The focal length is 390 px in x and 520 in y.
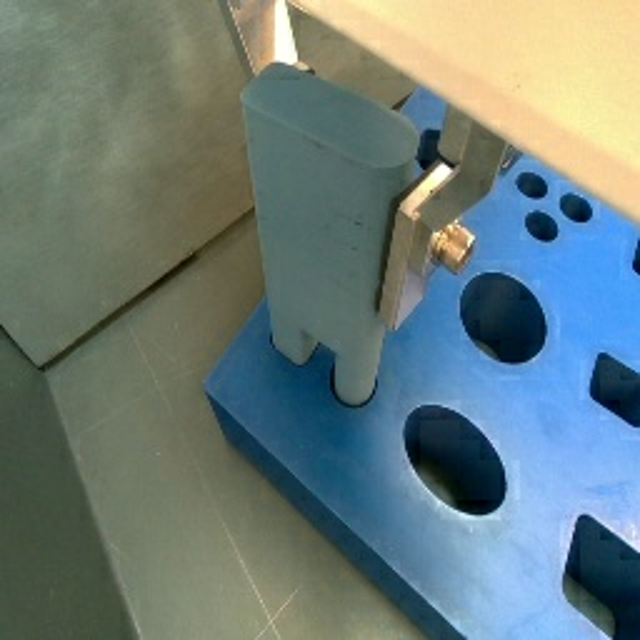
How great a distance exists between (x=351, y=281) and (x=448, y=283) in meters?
0.097

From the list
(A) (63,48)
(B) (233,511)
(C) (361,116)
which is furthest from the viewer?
(A) (63,48)

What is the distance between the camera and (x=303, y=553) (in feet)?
0.652

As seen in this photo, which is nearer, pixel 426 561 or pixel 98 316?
pixel 426 561

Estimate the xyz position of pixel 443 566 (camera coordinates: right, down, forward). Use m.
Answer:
(0.051, 0.070, 0.150)

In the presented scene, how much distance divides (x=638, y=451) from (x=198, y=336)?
0.772ft

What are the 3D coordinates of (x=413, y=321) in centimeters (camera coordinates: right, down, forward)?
(5.1, -0.1, 19.7)

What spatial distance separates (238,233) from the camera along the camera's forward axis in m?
0.295

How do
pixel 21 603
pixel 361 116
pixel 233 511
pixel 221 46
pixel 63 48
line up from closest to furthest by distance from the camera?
pixel 361 116
pixel 21 603
pixel 233 511
pixel 63 48
pixel 221 46

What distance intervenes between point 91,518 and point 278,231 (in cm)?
16.3

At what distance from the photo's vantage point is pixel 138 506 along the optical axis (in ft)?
0.694

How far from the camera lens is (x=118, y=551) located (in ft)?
0.663

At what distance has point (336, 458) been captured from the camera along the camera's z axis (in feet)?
0.556

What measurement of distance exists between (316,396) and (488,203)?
0.139m

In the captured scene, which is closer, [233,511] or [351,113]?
[351,113]

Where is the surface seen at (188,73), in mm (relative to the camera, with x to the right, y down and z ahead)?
(-86, -129, 269)

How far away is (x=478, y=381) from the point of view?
0.181 metres

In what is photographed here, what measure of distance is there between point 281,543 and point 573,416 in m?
0.146

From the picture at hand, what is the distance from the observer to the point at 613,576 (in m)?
0.166

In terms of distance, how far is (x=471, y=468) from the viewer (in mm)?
188

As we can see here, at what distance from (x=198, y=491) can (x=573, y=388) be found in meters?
0.192

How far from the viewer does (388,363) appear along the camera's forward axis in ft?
0.614
